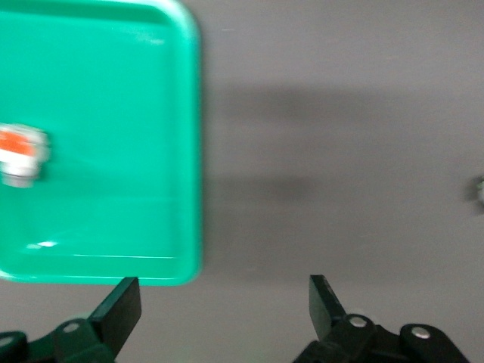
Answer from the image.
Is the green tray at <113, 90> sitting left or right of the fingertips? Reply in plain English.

Compared with the jaws, the green tray at <113, 90> is off to the left.

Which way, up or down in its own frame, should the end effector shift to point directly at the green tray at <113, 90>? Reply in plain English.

In the gripper frame, the vertical direction toward the green tray at <113, 90> is up.

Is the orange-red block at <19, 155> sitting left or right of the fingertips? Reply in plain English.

Compared with the jaws, the orange-red block at <19, 155> is off to the left.

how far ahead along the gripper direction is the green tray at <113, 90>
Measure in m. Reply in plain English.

Along where the gripper points, the separation between its tips and the green tray at <113, 90> is 0.150 metres.

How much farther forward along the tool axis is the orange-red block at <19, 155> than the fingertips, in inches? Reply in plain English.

The approach depth from the fingertips to the orange-red block at <19, 155> is about 5.6 inches.

